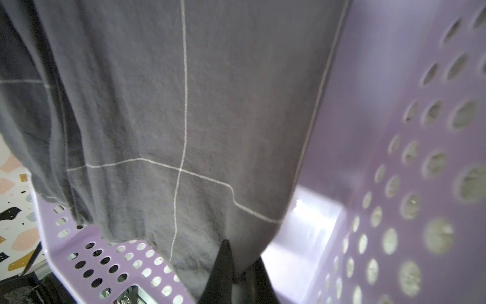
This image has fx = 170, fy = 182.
Taken left-right from the claw, the dark grey checked cloth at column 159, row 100 is located 4.2 cm to the left.
Ignoring sideways offset, the dark grey checked cloth is ahead of the fingertips along the gripper's axis by 2.7 cm.
In my own camera frame, to point at the dark grey checked cloth I have to go up.
